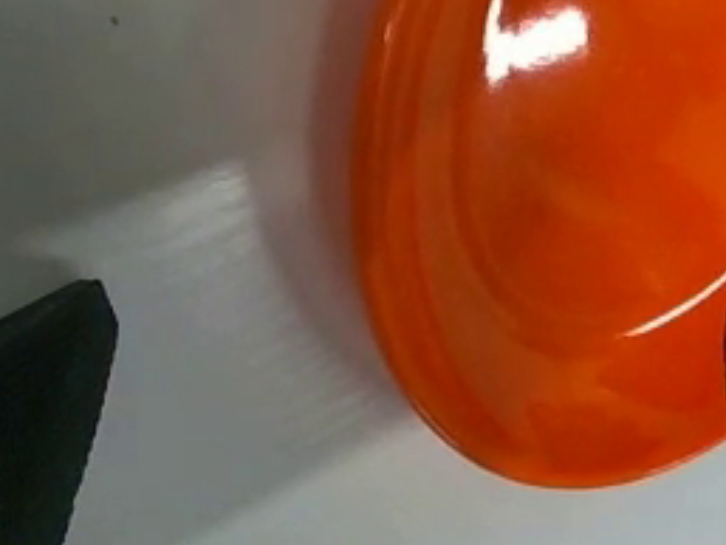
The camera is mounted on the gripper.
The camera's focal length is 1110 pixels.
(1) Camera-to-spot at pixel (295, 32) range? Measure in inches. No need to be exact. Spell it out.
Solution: Six inches
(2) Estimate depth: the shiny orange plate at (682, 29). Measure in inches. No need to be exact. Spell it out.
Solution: Seven inches
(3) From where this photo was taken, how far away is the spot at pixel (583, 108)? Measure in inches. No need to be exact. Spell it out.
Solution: Seven inches
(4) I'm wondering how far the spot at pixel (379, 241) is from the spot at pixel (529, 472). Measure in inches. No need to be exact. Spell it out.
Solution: Two inches
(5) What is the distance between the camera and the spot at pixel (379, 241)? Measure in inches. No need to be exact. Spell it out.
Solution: Seven inches
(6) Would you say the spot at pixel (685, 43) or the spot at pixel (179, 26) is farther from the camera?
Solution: The spot at pixel (685, 43)
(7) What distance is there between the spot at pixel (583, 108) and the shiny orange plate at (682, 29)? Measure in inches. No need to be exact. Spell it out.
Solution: One inch
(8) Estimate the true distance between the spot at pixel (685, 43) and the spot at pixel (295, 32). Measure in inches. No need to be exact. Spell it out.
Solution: Three inches
